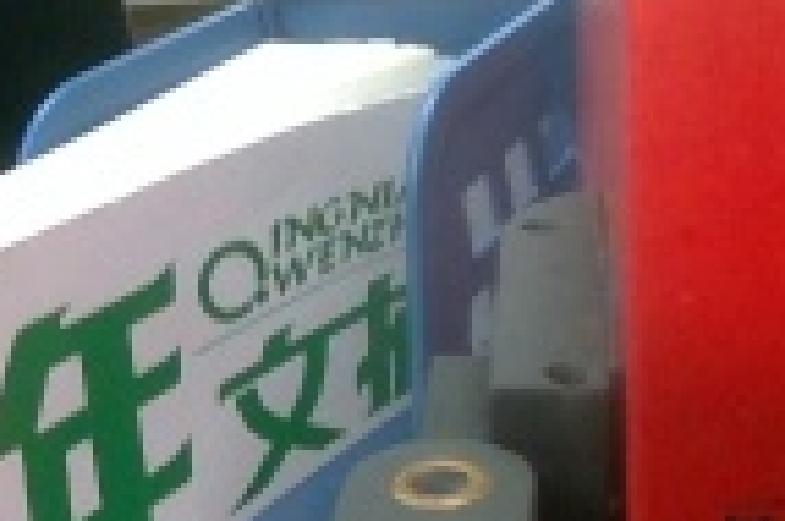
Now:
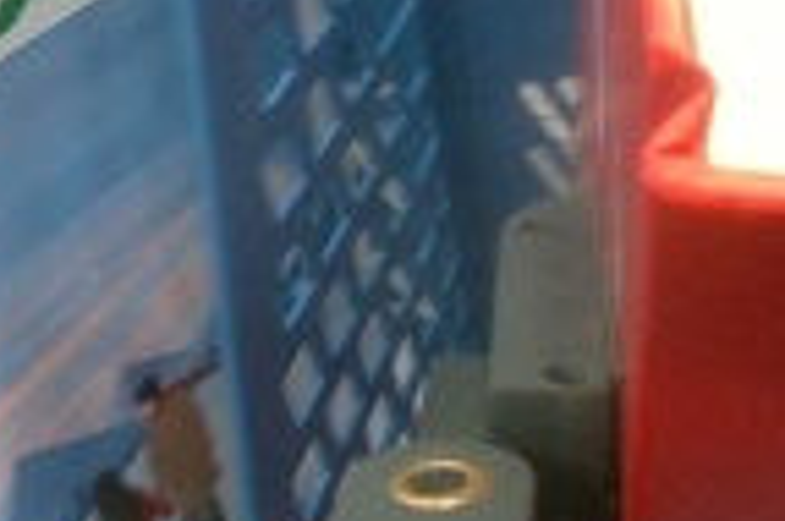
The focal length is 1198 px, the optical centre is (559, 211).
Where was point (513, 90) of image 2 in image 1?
hidden
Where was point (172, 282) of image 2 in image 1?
out of view
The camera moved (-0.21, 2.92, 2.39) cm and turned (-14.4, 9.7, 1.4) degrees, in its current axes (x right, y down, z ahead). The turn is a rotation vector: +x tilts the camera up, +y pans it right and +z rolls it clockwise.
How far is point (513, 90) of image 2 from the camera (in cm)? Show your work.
Same point in image 1: hidden, so can't triangulate
Depth by eye ≈ 28.8 cm
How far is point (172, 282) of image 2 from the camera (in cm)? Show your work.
Same point in image 1: out of view, so can't triangulate
Depth by eye ≈ 25.4 cm
